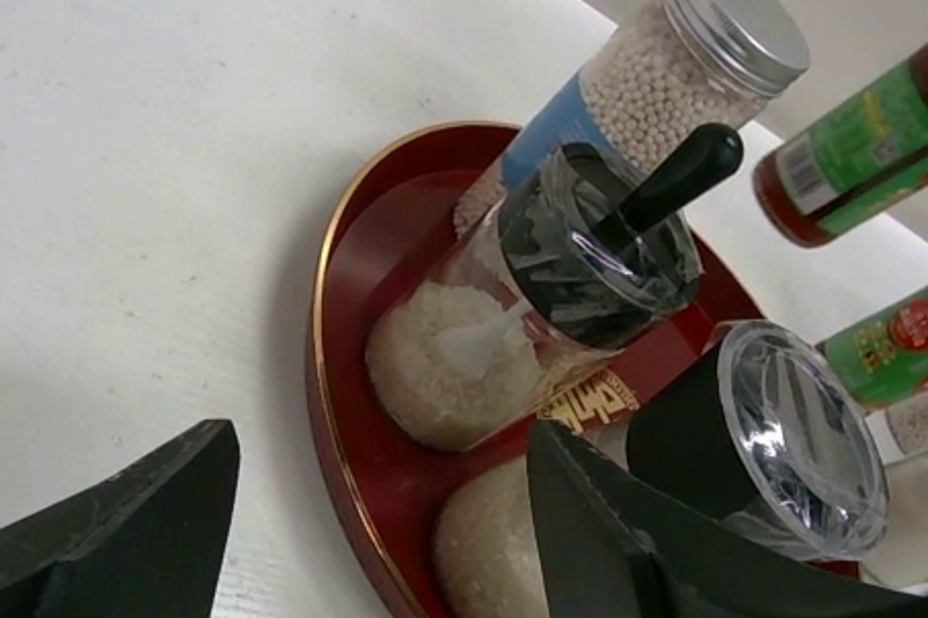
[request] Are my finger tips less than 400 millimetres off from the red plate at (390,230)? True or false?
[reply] true
